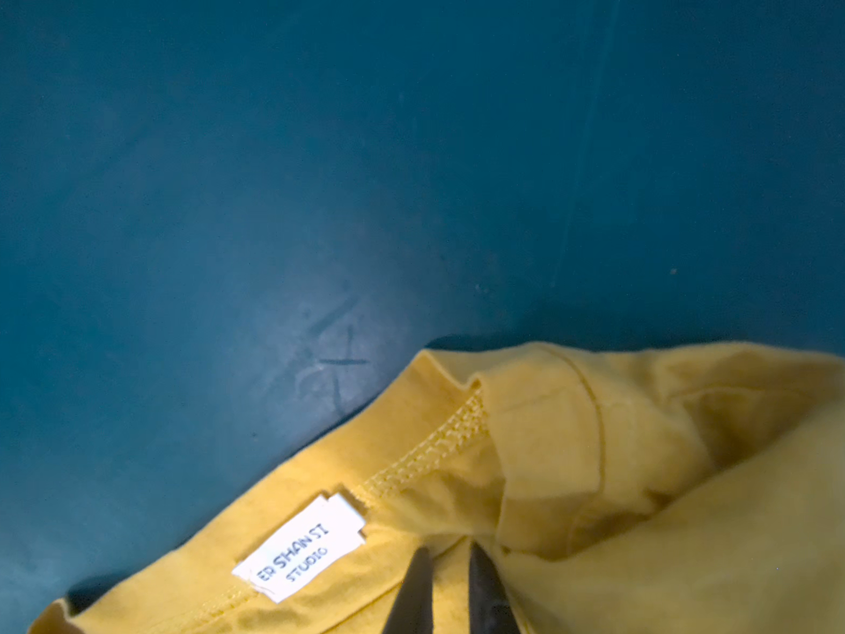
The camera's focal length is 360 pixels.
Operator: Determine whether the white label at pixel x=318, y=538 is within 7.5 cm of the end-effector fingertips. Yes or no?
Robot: yes
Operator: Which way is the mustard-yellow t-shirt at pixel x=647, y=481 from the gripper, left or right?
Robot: right
